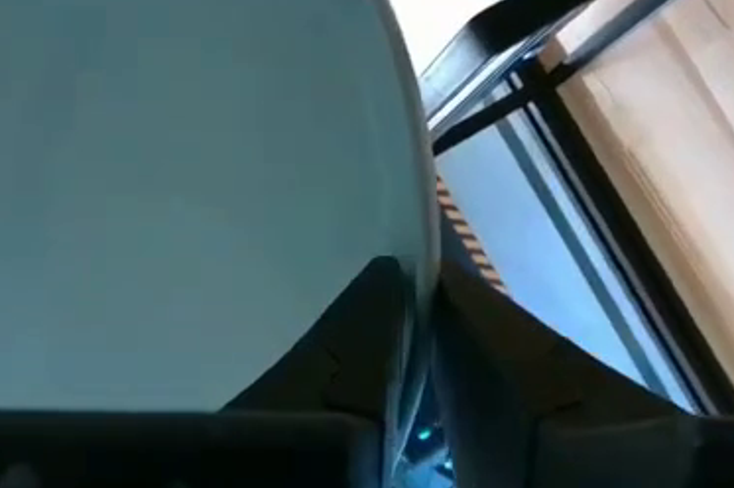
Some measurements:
(1) What's the depth of the off-white plate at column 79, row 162 in this frame? Use a full sentence.
Solution: In this image, the depth of the off-white plate is roughly 141 mm.
(2) Need the left-right offset of the off-white plate wrt the fingertips. Use a full sentence.
Solution: To be in line with the off-white plate, the fingertips should slide 73 mm to the left.
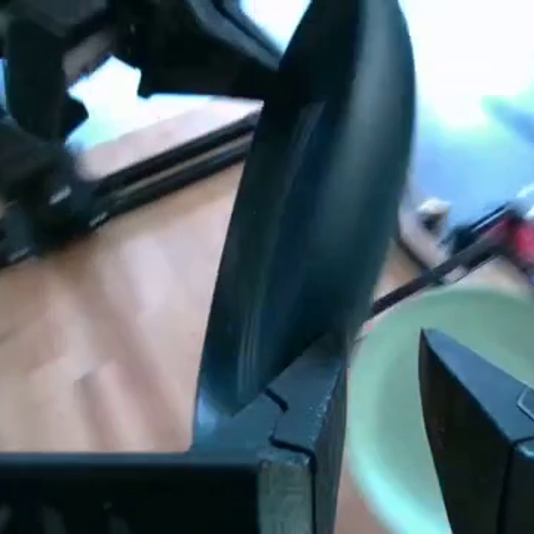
(3) What's the depth of the pale green plate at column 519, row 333 in this frame? Use a full sentence.
Solution: In this image, the depth of the pale green plate is roughly 359 mm.
(4) Need the left-right offset of the pale green plate wrt the fingertips. Use a full sentence.
Solution: To be in line with the pale green plate, the fingertips should slide 127 mm to the right.
